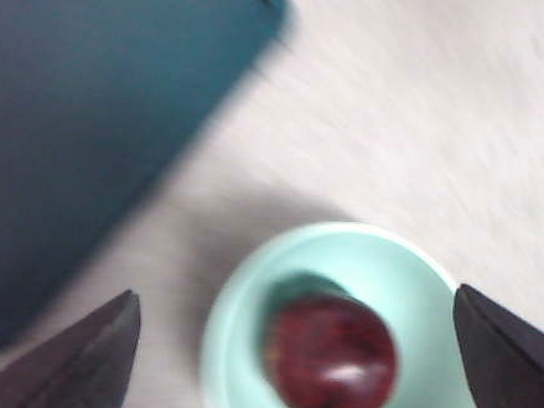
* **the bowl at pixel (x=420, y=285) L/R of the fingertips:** right
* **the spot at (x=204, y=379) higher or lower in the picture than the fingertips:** lower
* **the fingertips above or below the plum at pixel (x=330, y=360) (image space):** above
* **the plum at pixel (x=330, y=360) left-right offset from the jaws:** right 0.5 inches
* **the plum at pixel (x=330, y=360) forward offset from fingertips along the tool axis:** 3.5 inches
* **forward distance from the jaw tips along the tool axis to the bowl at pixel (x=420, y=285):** 5.0 inches
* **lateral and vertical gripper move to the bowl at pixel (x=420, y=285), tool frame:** right 2.2 inches and down 3.0 inches
